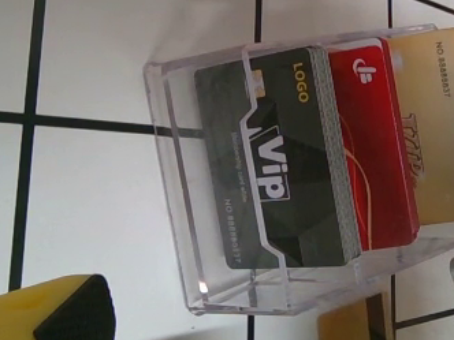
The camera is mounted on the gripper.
Numbering the items starting from the image's left edge, which gets number 1, the red card at (363, 74) or the tan credit card at (442, 141)?
=> The red card.
In the camera image, which one lacks the other on its left side: the tan credit card at (442, 141) or the red card at (363, 74)?
=> The red card.
